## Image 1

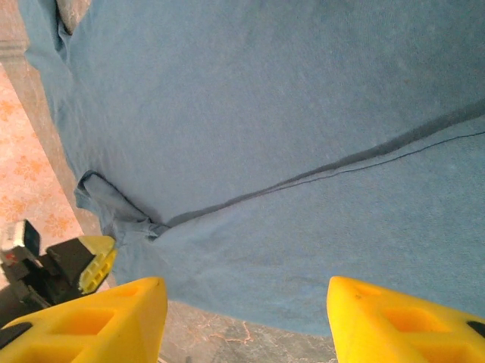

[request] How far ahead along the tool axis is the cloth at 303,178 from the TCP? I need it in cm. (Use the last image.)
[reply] 9.8 cm
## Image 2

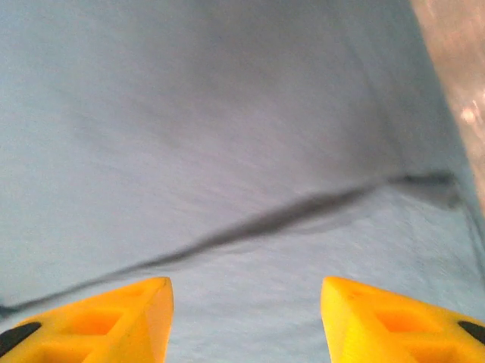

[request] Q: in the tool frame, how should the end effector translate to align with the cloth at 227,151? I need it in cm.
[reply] left by 0.8 cm, up by 2.7 cm
